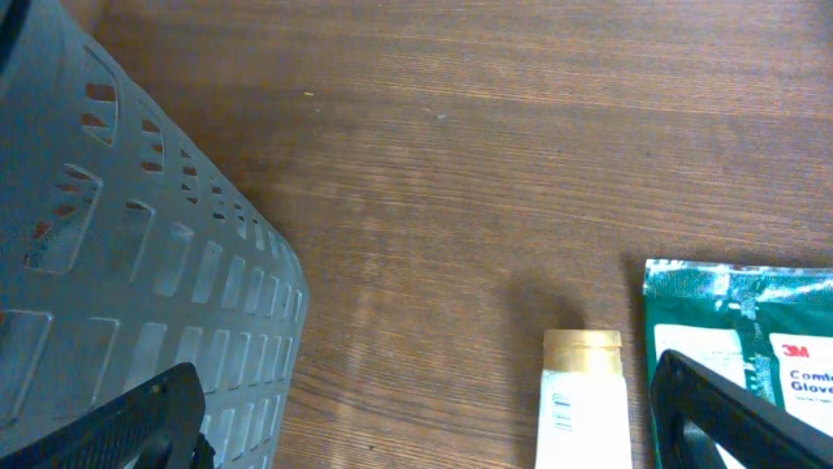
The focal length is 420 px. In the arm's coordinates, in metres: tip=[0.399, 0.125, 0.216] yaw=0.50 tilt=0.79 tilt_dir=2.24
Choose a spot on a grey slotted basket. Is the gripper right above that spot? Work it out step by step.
Grey slotted basket: pixel (151, 275)
Spot straight below the gripper: (465, 378)
Gap right in the image ~ -0.098 m
Gap up in the image ~ 0.034 m
Image right, in the arm's axes = (cos(yaw), sin(yaw)) = (cos(0.50), sin(0.50)) = (0.878, 0.479)
Image up, in the arm's axes = (-sin(yaw), cos(yaw)) = (-0.479, 0.878)
Move = gap right * image right + gap up * image up = -0.098 * (0.878, 0.479) + 0.034 * (-0.479, 0.878) = (-0.102, -0.017) m
Goal = tip + move = (0.399, 0.125) + (-0.102, -0.017) = (0.297, 0.108) m
Length of the move = sqrt((-0.102)**2 + (-0.017)**2) = 0.103 m
Lined up (within 0.02 m)? 0.103 >= 0.02, so no
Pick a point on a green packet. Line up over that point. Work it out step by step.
Green packet: pixel (742, 317)
Spot straight below the gripper: (465, 378)
Gap right in the image ~ 0.186 m
Gap up in the image ~ 0.041 m
Image right, in the arm's axes = (cos(yaw), sin(yaw)) = (cos(0.50), sin(0.50)) = (0.878, 0.479)
Image up, in the arm's axes = (-sin(yaw), cos(yaw)) = (-0.479, 0.878)
Move = gap right * image right + gap up * image up = 0.186 * (0.878, 0.479) + 0.041 * (-0.479, 0.878) = (0.144, 0.125) m
Goal = tip + move = (0.399, 0.125) + (0.144, 0.125) = (0.543, 0.250) m
Length of the move = sqrt(0.144**2 + 0.125**2) = 0.191 m
Lined up before moving (within 0.02 m)? 0.191 >= 0.02, so no
